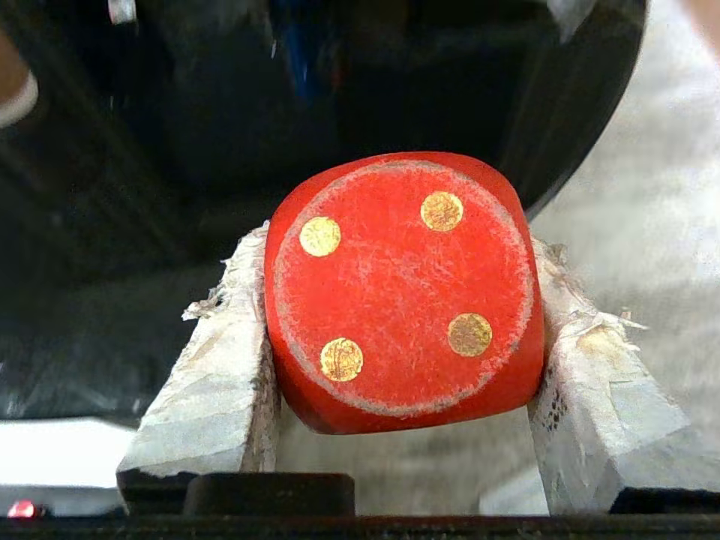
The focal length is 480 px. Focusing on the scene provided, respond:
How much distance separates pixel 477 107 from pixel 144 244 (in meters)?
0.262

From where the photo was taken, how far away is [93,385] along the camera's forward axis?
288mm

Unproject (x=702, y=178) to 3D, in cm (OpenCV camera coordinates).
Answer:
(59.0, -15.7, 82.7)

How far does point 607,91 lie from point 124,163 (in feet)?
1.212

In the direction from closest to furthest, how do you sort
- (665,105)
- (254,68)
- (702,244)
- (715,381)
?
(254,68), (715,381), (702,244), (665,105)

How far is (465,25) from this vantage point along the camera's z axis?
0.400 metres

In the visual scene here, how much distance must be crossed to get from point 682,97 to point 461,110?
780mm

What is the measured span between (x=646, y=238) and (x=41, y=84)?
0.837m

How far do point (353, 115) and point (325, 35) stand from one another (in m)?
0.090

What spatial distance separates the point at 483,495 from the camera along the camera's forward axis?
25.28 inches

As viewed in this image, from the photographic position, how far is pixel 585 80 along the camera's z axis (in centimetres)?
36.9

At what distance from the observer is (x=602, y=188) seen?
828 millimetres

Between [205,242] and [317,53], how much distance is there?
7.39 inches

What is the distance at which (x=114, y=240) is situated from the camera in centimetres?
33.1

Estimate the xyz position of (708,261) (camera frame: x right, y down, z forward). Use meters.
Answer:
(0.555, -0.014, 0.764)

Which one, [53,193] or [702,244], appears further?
[702,244]

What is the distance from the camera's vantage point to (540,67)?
14.80 inches

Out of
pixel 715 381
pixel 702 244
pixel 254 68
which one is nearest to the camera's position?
pixel 254 68

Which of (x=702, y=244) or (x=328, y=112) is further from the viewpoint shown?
(x=702, y=244)

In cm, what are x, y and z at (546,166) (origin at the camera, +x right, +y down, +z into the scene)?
(13.1, -7.3, 34.0)

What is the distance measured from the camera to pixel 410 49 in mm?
391

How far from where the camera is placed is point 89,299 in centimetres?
31.3
